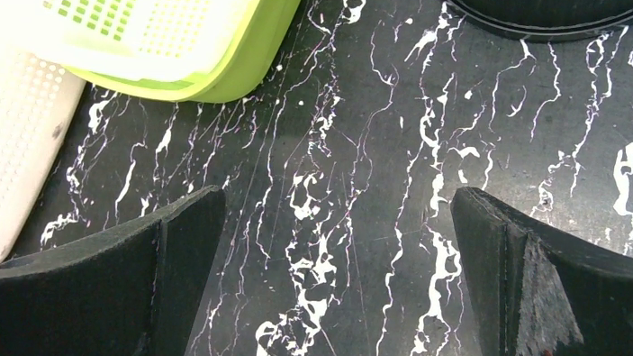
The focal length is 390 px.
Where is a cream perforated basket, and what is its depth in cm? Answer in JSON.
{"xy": [167, 1], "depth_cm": 46.0}
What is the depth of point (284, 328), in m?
0.332
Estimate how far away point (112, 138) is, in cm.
45.7
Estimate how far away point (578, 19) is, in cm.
28.6
